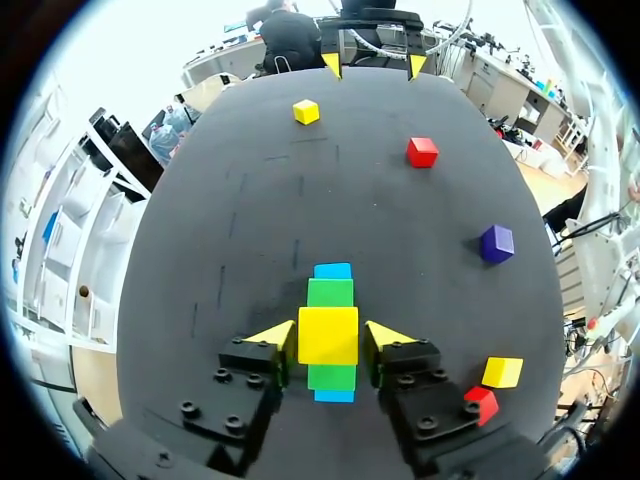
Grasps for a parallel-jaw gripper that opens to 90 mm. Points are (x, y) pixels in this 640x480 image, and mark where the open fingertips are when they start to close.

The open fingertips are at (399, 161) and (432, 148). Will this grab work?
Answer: Yes

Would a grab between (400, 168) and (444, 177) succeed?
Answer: No

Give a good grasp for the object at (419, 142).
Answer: [[399, 154], [440, 161]]

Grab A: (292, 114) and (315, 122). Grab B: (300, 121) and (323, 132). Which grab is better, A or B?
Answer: A

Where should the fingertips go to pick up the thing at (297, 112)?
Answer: [[286, 114], [329, 118]]

